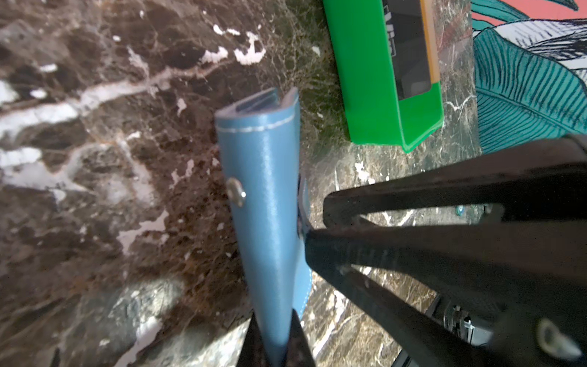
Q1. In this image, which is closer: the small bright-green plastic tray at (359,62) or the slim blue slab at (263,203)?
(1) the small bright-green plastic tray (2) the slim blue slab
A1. 2

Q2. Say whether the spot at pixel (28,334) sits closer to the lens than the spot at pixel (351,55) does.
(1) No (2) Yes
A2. 2

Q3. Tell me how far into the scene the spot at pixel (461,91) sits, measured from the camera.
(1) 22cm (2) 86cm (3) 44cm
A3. 3

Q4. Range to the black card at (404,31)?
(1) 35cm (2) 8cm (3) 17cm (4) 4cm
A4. 3

